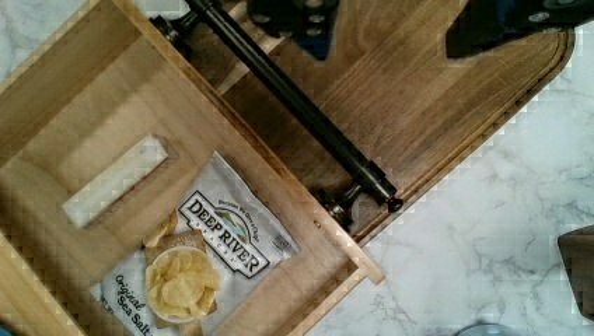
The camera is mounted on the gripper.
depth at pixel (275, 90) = 39.7 cm.
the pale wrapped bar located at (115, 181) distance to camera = 42.2 cm.
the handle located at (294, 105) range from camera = 39.2 cm.
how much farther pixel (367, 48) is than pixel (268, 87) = 6.1 cm.
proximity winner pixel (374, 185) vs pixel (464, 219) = Pixel (374, 185).
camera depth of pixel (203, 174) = 43.1 cm.
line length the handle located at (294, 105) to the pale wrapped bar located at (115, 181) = 19.1 cm.
